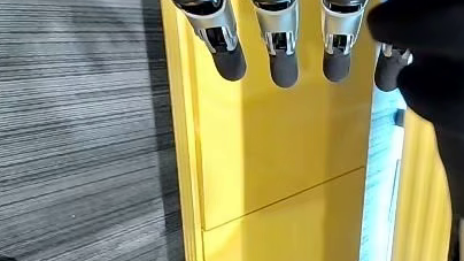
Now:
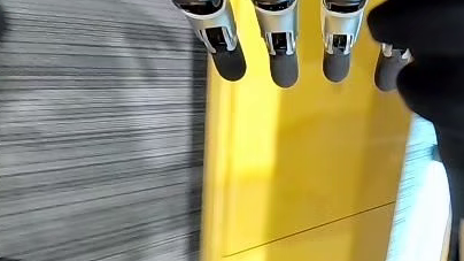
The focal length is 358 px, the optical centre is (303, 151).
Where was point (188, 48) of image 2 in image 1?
[141, 29]
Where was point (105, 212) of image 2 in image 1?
[77, 201]
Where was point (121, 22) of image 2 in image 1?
[64, 5]
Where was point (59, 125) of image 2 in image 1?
[15, 118]
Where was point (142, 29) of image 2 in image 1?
[88, 11]
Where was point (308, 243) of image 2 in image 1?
[285, 210]
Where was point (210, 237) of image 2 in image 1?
[186, 214]
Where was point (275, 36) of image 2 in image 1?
on the gripper
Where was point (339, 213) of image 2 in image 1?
[313, 178]
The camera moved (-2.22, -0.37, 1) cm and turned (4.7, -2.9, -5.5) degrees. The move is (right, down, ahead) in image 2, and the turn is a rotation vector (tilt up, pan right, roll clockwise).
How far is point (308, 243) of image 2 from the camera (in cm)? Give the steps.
Same point in image 1: (285, 210)
Lens distortion: small
With the camera's turn undone = (285, 210) rotated by (-4.7, 2.9, 5.5) degrees = (296, 239)
Shift in x = 296 - 308 = -12 px
Pixels from centre = 296 - 303 = -7 px
Depth = (focal length * move right - pixels from centre * move ahead) / shift = (358 * (-2.22) - (-7) * 1) / (-12) = (-794.76 - (-7)) / (-12) = -787.76 / (-12) = 65.6 cm
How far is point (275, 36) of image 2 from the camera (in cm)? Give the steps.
Same point in image 1: it moves with the camera, so can't triangulate
Estimated depth ~ 16.4 cm
